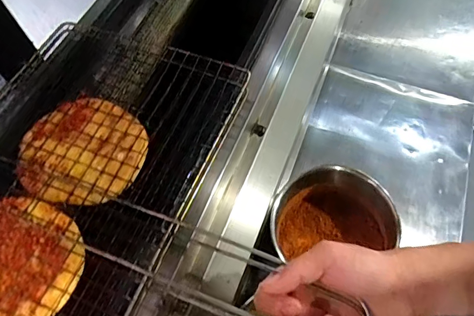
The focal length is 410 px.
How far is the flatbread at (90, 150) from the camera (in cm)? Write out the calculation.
Edges: (18, 150), (147, 150)
Actual size ~ 12.5 cm
Size in the image = 147 - 18 = 129 px
Depth = focal length * actual size / size in the image = 410 * 12.5 / 129 = 39.7 cm
